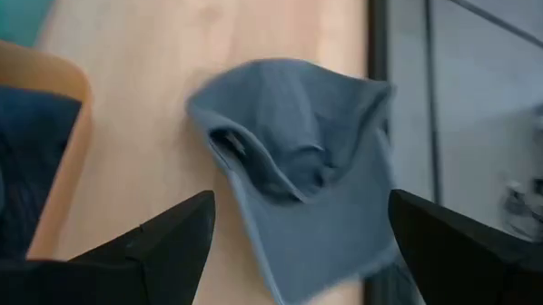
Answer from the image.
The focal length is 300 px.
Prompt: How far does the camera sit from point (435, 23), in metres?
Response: About 1.95 m from the camera.

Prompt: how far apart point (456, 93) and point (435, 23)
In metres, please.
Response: About 0.50 m, straight-line.

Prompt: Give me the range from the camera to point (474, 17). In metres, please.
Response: About 2.15 m.

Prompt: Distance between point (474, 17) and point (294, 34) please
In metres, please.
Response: About 2.52 m apart.

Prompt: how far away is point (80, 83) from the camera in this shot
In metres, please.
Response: That's 0.17 m.

